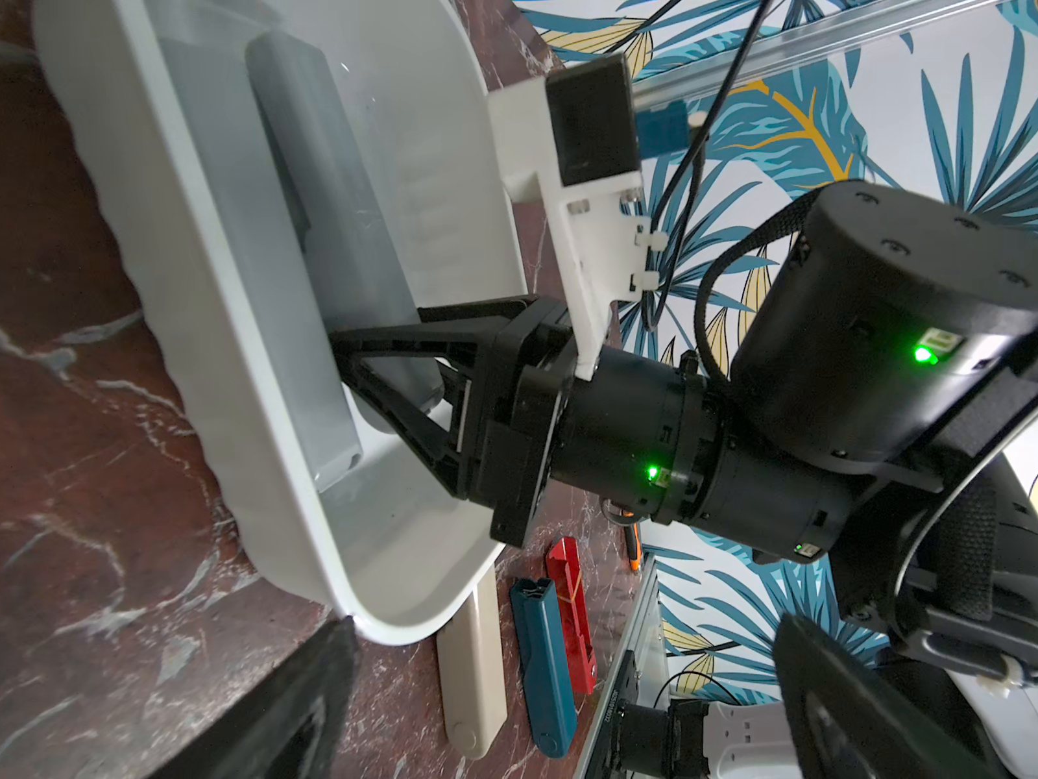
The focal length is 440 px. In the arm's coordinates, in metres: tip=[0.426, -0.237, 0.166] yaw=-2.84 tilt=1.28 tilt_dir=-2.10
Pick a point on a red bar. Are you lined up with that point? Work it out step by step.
Red bar: at (577, 620)
Where the gripper would land if lowered vertically: (171, 587)
Error right in the picture ≈ 0.342 m
Error up in the picture ≈ -0.083 m
Picture right, in the arm's axes = (cos(yaw), sin(yaw)) = (cos(-2.84), sin(-2.84)) = (-0.955, -0.297)
Picture up, in the arm's axes = (-sin(yaw), cos(yaw)) = (0.297, -0.955)
Move = error right × picture right + error up × picture up = 0.342 × (-0.955, -0.297) + (-0.083) × (0.297, -0.955) = (-0.351, -0.022) m
New position = tip + move = (0.426, -0.237) + (-0.351, -0.022) = (0.075, -0.259) m
Distance to move = √((-0.351)² + (-0.022)²) = 0.352 m
Lined up (within 0.02 m)? 0.352 ≥ 0.02, so no
